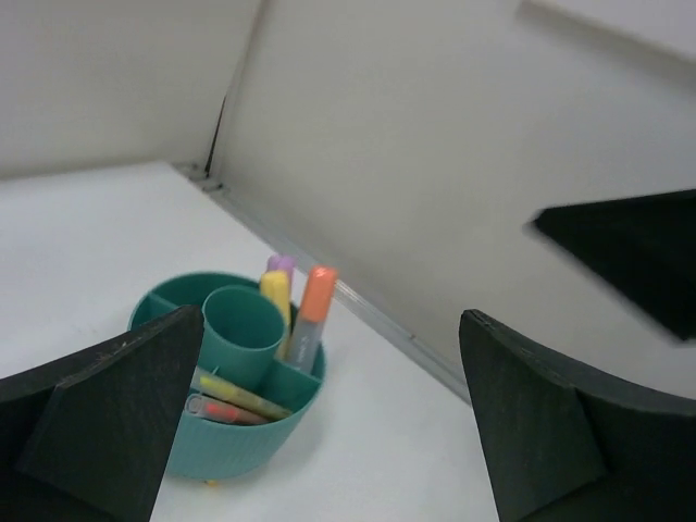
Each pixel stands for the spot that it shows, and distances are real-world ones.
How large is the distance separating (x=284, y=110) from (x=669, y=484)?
2.183ft

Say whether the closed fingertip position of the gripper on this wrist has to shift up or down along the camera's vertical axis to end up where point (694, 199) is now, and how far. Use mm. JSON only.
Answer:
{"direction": "up", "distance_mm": 44}

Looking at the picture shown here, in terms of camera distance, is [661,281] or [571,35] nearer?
[661,281]

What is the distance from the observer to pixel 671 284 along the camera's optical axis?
0.554 feet

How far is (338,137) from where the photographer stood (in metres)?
0.626

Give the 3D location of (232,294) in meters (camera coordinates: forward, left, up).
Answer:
(0.324, 0.085, -0.020)

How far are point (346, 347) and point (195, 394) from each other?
256mm

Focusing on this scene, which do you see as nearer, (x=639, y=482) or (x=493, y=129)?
(x=639, y=482)

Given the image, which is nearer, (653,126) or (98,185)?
(653,126)

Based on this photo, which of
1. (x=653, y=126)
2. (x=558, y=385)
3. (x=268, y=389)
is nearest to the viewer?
(x=558, y=385)

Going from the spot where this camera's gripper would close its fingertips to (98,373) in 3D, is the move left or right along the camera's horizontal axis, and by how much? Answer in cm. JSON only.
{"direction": "left", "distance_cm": 4.6}

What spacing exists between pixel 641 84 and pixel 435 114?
8.89 inches

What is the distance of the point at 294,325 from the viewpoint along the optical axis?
1.142ft

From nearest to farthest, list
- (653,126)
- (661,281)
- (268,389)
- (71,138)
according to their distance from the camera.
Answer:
(661,281)
(268,389)
(653,126)
(71,138)

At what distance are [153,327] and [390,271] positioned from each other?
557mm

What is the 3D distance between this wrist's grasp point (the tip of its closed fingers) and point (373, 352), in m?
0.379

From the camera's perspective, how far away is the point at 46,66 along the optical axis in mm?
429

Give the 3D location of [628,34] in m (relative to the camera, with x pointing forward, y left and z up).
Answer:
(0.437, -0.296, 0.243)

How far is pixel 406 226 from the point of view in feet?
2.055

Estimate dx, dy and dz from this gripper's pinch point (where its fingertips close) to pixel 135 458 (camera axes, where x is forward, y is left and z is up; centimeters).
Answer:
(-4.5, 4.6, -3.0)

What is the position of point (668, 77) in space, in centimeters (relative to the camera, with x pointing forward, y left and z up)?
(44.2, -34.1, 20.0)

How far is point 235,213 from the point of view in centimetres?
64.4

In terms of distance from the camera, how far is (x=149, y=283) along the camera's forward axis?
441mm

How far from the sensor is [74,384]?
81 millimetres

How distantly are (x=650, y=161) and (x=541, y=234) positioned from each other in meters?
0.382

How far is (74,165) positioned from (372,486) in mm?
510

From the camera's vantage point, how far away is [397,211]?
624 millimetres
